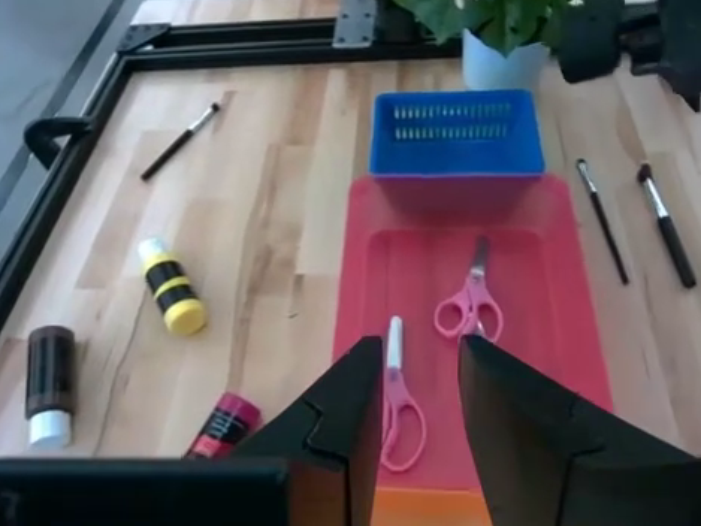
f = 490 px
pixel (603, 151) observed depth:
50 cm
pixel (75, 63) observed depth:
233 cm
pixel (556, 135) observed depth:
52 cm
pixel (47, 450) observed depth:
39 cm
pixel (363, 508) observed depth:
8 cm
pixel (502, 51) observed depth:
45 cm
